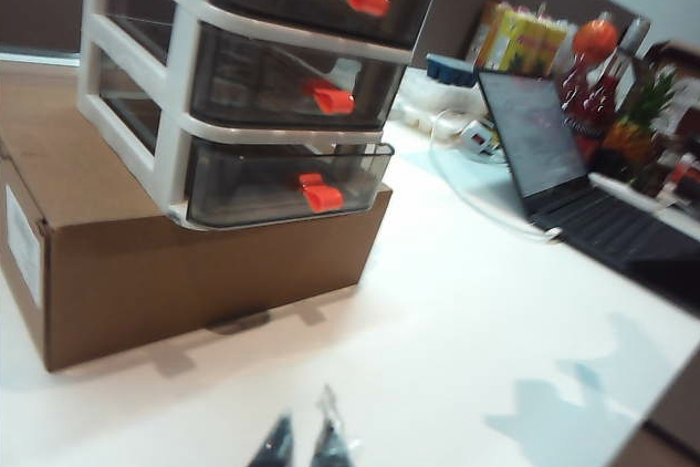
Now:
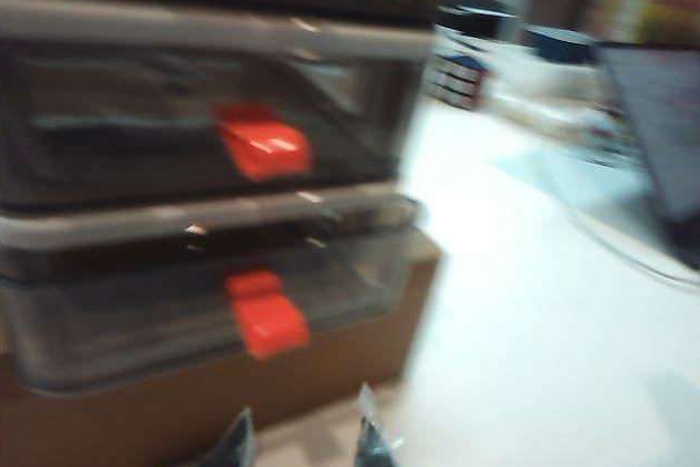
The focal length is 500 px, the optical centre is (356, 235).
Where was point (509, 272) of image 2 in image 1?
[419, 228]
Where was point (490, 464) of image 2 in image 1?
[417, 327]
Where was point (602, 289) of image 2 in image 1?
[480, 240]
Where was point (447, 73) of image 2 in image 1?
hidden
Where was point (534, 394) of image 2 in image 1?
[441, 295]
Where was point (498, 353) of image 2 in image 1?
[416, 273]
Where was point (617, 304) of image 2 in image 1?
[490, 250]
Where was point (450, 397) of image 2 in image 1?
[389, 294]
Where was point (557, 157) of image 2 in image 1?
[447, 155]
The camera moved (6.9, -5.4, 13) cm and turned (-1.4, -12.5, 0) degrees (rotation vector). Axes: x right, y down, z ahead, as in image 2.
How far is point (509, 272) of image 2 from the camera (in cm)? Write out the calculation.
Match in image 1: (419, 228)
Lens distortion: small
Corrected for the turn = (419, 228) rotated by (1.4, 12.5, 0) degrees = (535, 215)
Shift in y = 215 - 272 = -57 px
Pixels from centre = 215 - 235 = -20 px
Depth = (focal length * move down - pixels from centre * move ahead) / shift = (500 * (-5.4) - (-20) * 13) / (-57) = (-2700 - (-260)) / (-57) = -2440 / (-57) = 42.8 cm
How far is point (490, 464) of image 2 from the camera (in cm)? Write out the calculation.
Match in image 1: (417, 327)
Lens distortion: small
Corrected for the turn = (417, 327) rotated by (1.4, 12.5, 0) degrees = (532, 319)
Shift in y = 319 - 464 = -145 px
Pixels from centre = 319 - 235 = 84 px
Depth = (focal length * move down - pixels from centre * move ahead) / shift = (500 * (-5.4) - 84 * 13) / (-145) = (-2700 - 1092) / (-145) = -3792 / (-145) = 26.2 cm
